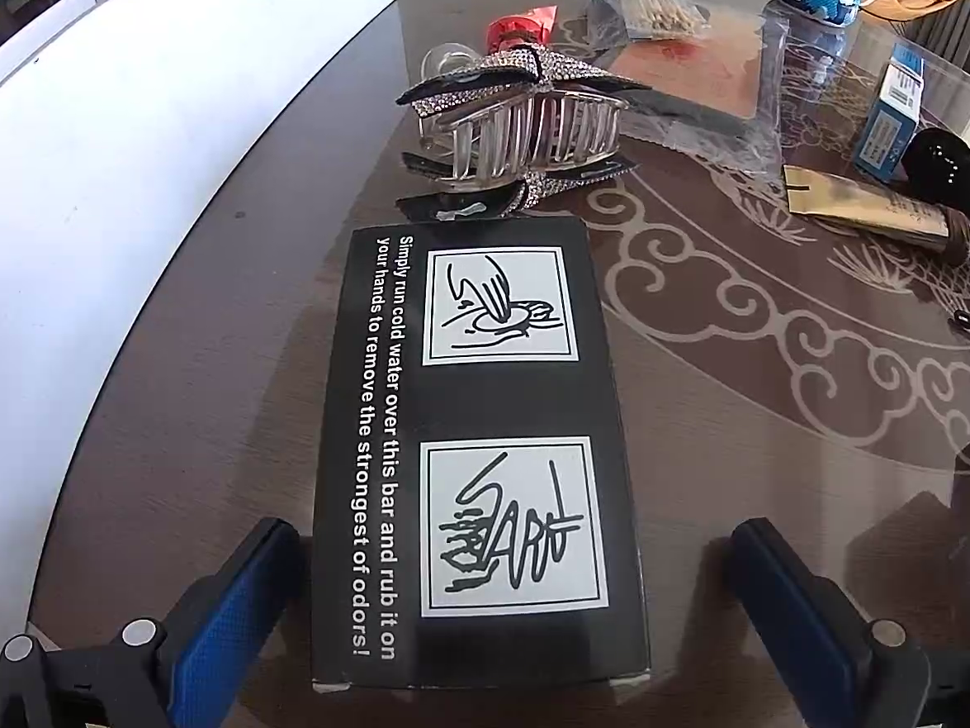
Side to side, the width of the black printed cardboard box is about 60 mm.
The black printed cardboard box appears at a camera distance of 96 mm.
